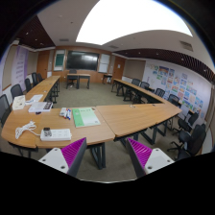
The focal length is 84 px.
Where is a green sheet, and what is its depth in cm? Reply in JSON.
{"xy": [86, 117], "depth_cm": 73.1}
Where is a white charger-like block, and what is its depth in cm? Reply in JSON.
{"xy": [56, 134], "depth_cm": 44.7}
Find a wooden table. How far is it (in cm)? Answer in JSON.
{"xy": [115, 115], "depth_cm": 87.1}
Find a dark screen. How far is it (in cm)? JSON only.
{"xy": [82, 59], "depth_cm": 500.1}
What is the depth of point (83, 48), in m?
4.619
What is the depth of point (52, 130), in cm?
47.0
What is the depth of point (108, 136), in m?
0.579
